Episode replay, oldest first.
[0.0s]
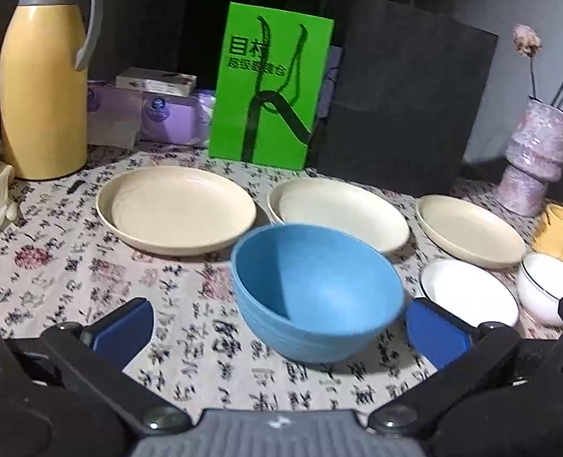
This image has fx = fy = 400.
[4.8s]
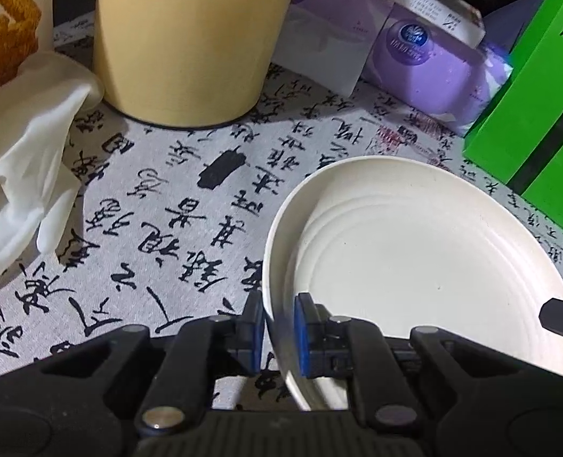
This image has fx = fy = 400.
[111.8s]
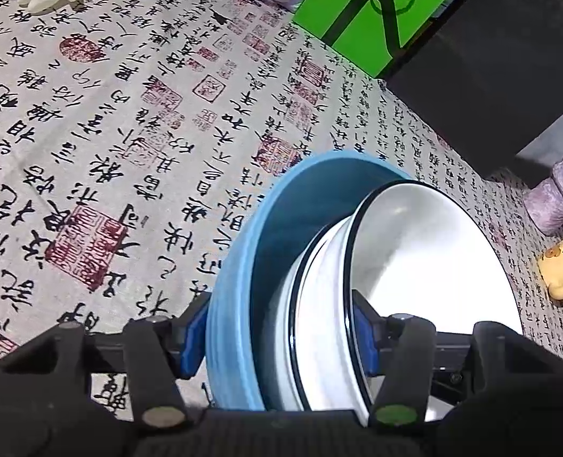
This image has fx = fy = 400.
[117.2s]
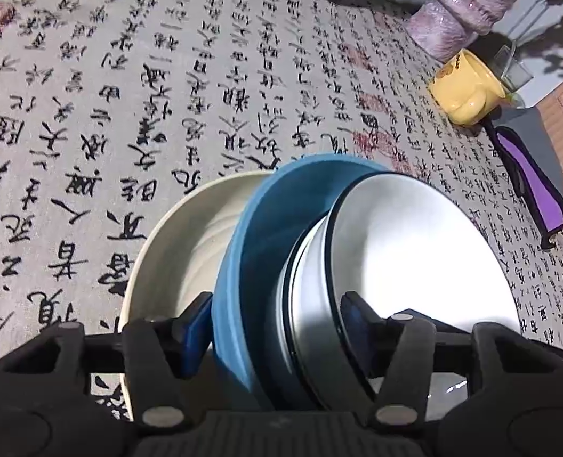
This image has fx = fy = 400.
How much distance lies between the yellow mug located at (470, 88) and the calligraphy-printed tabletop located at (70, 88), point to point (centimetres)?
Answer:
About 48.4 cm.
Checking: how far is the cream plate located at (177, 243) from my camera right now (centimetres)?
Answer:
The depth is 18.7 cm.
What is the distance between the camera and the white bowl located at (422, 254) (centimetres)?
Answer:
It's about 18.0 cm away.
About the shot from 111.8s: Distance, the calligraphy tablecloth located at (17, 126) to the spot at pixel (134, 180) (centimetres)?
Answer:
Roughly 9.9 cm.
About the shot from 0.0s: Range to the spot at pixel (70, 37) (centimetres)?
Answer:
About 44.0 cm.
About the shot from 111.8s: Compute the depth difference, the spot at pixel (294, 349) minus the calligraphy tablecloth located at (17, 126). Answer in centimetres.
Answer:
Looks like -11.7 cm.
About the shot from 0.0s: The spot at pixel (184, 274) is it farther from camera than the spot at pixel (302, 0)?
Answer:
no
